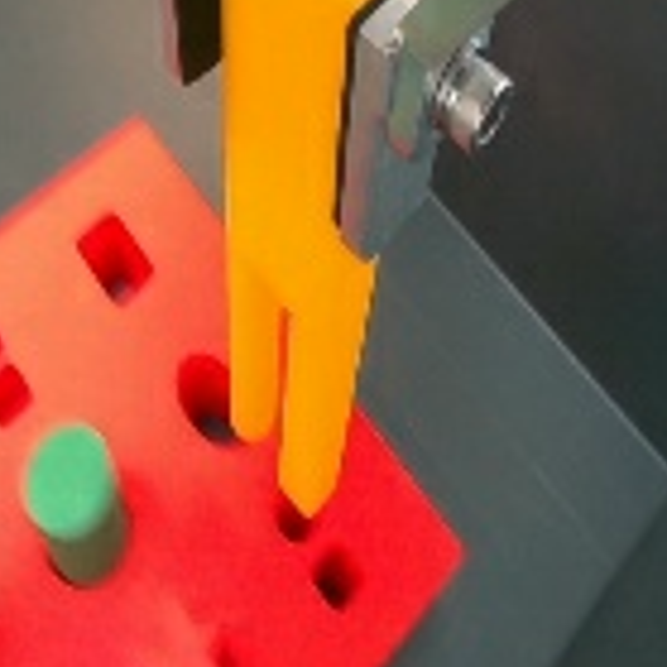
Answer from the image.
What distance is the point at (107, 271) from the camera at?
Approximately 38.7 cm
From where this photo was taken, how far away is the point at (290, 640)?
Approximately 30.7 cm
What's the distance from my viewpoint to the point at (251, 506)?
Approximately 32.3 cm
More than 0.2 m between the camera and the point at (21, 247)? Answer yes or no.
Yes
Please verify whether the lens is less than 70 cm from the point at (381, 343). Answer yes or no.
Yes
